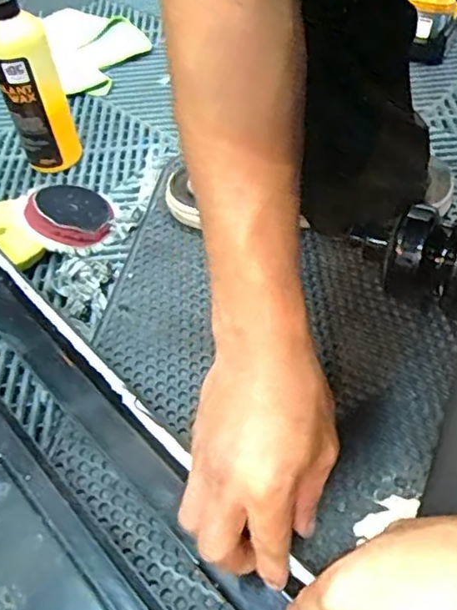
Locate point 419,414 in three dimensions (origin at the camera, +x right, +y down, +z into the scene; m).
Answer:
(0.145, 0.083, 0.473)

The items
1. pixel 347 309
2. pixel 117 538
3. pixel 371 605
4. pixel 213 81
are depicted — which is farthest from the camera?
pixel 347 309

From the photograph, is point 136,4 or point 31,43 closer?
point 31,43

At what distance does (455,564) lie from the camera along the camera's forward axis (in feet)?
0.883

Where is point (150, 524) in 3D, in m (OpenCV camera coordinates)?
(-0.055, 0.153, 0.441)

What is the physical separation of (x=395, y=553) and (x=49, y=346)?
33.2 centimetres

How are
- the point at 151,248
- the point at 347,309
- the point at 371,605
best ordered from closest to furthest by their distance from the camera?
the point at 371,605
the point at 347,309
the point at 151,248

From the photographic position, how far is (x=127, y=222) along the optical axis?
615 mm

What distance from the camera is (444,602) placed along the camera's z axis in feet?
0.861

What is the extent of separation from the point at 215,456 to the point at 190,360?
0.606ft

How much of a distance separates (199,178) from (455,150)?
0.443 metres

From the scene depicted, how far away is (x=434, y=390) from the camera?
1.578 feet

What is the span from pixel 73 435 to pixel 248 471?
19.9cm

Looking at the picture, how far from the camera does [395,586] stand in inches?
10.91

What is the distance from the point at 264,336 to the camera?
346mm

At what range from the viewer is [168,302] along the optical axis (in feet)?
1.855

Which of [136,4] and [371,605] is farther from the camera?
[136,4]

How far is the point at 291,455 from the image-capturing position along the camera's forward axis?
33.7cm

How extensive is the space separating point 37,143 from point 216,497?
46.4 centimetres

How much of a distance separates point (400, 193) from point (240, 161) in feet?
0.823

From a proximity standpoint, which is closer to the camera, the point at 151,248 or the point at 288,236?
the point at 288,236

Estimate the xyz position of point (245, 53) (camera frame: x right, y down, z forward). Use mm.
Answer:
(9, -132, 315)

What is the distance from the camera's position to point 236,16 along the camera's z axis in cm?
30.7
